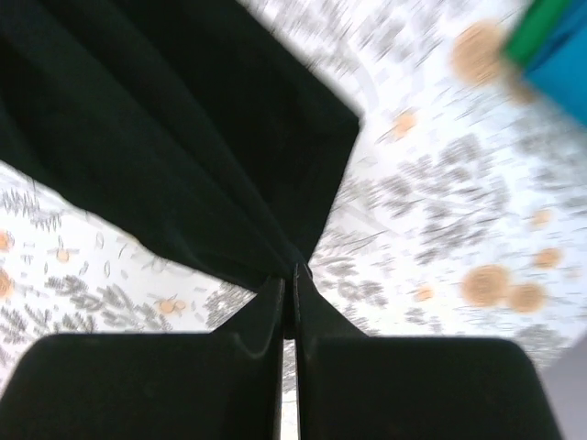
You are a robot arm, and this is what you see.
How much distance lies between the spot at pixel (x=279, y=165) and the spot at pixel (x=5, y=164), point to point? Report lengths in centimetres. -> ~19.5 cm
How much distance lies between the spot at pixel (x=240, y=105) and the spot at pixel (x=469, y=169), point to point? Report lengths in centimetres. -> ~17.5 cm
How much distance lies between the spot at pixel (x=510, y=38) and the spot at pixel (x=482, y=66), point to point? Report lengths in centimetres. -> ~2.4 cm
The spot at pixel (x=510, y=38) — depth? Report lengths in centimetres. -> ~24.1 cm
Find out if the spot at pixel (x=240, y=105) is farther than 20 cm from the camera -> yep
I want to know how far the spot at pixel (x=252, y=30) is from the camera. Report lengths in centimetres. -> ~23.0 cm
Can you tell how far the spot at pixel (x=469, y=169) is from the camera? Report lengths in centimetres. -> ~27.1 cm
